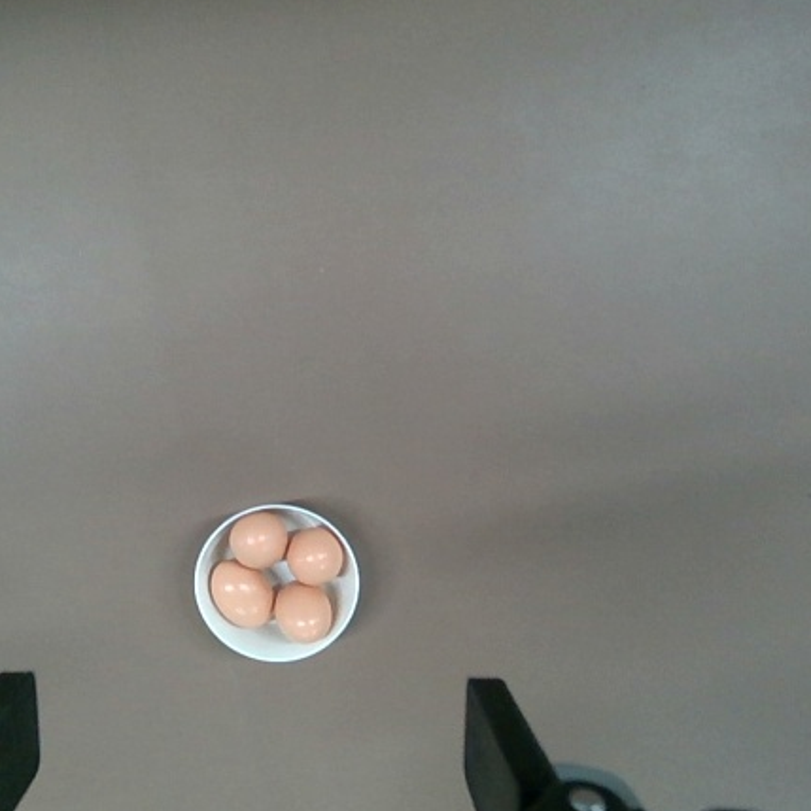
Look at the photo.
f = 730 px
Input: From the tips of the fingers, how far is it to the smooth tan-orange egg at x=259, y=535, in m?
Output: ~0.356 metres
Input: find the forward offset of the bowl at x=265, y=641 from the fingertips along the gripper's axis
I need it in m.
Output: ~0.371 metres
